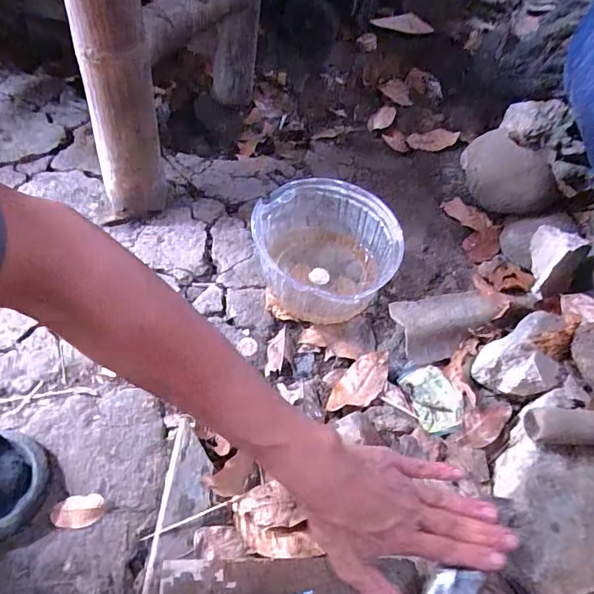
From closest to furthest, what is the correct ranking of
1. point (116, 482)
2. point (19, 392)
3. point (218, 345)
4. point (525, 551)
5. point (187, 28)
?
point (218, 345)
point (525, 551)
point (116, 482)
point (19, 392)
point (187, 28)

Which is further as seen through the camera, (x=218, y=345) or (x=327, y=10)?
(x=327, y=10)

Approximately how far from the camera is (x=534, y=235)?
2.052 feet

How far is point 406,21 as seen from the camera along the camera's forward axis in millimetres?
1262

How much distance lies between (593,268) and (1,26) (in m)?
1.342

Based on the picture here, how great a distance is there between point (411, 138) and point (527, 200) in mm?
321

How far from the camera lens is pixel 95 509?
458mm

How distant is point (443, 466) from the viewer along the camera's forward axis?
395mm

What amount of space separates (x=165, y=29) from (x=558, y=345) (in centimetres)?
65.6

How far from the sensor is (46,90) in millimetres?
888

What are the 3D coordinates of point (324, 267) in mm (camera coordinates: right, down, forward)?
(38, -40, 637)

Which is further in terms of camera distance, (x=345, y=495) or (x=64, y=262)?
(x=345, y=495)

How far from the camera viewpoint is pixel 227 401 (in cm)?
30.5

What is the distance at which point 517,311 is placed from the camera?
0.572 m

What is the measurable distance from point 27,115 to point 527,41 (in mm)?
1187

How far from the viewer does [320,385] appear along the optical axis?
0.554 metres

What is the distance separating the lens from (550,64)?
1.102m

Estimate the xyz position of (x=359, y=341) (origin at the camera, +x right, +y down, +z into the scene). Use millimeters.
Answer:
(80, 58, 588)

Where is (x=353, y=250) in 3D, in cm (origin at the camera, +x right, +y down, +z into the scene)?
(7.9, -6.5, 64.3)

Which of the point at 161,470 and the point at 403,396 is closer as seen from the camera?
the point at 161,470

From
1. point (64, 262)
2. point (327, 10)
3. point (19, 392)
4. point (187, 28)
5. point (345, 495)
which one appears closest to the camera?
point (64, 262)

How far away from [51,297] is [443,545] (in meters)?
0.336

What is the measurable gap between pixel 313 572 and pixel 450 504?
0.129 metres
